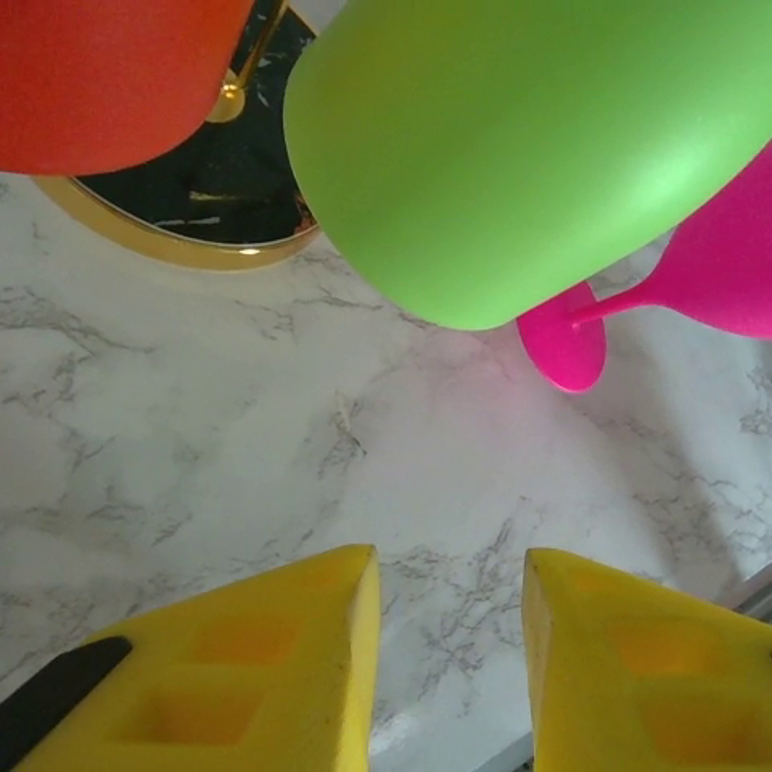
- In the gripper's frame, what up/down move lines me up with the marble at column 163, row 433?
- Down by 6.3 cm
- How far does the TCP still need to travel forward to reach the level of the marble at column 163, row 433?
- About 13.1 cm
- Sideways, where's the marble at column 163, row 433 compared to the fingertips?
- Left by 11.3 cm
